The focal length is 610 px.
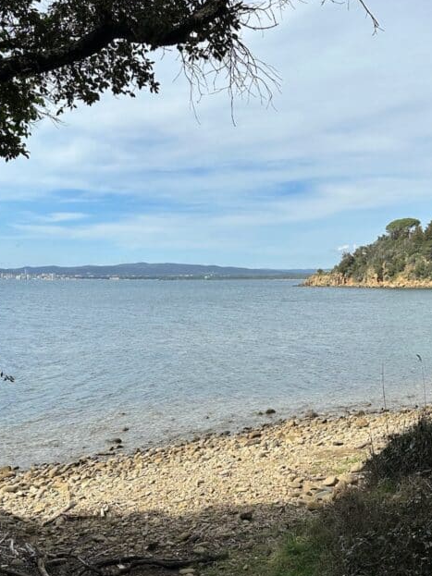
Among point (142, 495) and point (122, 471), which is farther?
point (122, 471)

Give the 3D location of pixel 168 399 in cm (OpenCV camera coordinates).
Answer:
(-155, 375, 1995)

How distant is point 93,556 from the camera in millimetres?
7142

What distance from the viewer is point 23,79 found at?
209 inches

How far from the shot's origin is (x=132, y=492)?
1043 centimetres

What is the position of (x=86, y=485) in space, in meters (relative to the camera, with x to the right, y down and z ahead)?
(-2.47, 3.80, 11.44)

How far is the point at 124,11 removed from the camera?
176 inches

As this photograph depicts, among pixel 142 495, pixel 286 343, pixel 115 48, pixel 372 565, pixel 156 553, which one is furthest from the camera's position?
pixel 286 343

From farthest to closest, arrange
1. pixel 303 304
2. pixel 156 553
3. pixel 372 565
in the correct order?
pixel 303 304 > pixel 156 553 > pixel 372 565

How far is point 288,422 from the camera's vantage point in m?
16.6

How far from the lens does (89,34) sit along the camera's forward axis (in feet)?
14.9

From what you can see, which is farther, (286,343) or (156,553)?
(286,343)

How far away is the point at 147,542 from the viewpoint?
7.60 meters

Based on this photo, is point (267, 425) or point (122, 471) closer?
point (122, 471)

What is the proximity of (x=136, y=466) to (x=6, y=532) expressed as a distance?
15.5ft

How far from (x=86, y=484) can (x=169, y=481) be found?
5.59 feet

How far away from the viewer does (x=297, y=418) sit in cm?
1720

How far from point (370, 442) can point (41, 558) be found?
6481 mm

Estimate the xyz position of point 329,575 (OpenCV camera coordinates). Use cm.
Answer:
(92, 234, 467)

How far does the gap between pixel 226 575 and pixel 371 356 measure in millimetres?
23952

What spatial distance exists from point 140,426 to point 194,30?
13.4 m

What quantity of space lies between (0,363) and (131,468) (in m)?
16.3

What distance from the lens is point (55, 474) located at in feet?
41.3
